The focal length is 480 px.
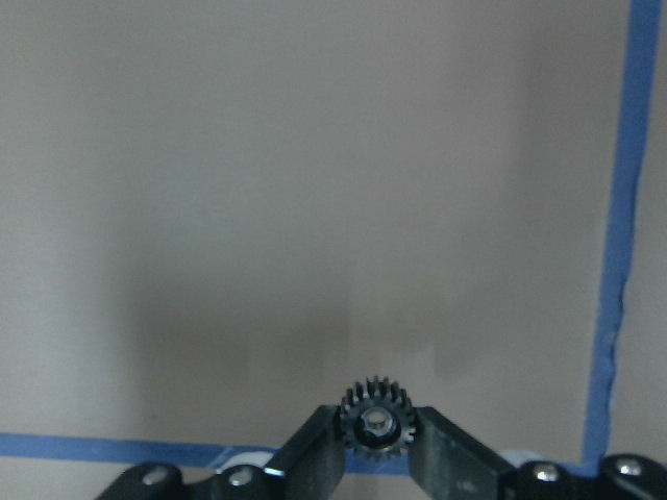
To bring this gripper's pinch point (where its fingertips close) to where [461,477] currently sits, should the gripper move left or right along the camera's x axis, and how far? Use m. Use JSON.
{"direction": "right", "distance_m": 0.018}

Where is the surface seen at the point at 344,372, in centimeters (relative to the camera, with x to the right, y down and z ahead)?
(0.3, 5.0, 20.0)

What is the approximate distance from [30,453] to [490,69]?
0.247m

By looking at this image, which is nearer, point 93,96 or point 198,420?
point 93,96

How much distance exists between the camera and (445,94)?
17.8cm

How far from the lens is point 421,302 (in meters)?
0.193

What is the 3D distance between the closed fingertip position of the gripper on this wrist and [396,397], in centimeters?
2.1

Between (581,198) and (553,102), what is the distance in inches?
1.47

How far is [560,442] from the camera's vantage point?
0.202 meters

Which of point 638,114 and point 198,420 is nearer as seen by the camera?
point 638,114

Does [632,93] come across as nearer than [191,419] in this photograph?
Yes

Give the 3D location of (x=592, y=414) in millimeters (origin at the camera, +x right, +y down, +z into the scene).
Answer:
(106, 67, 199)

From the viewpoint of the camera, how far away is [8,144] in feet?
0.612

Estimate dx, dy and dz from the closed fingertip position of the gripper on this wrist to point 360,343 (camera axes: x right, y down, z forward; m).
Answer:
(-0.003, -0.020, 0.037)

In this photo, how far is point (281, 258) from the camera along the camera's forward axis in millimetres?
192

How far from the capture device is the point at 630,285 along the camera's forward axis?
0.189 metres

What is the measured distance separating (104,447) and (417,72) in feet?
0.658

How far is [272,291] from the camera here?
7.64 inches

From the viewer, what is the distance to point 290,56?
0.583ft

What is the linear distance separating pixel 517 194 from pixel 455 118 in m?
0.037

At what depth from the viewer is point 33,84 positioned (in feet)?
0.598

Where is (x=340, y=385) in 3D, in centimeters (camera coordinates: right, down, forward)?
(0.2, 5.6, 20.1)

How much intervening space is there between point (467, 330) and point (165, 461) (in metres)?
0.140

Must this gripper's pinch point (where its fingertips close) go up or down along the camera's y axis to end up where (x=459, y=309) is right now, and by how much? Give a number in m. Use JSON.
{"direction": "up", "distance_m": 0.034}

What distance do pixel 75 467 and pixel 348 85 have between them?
19.9 centimetres
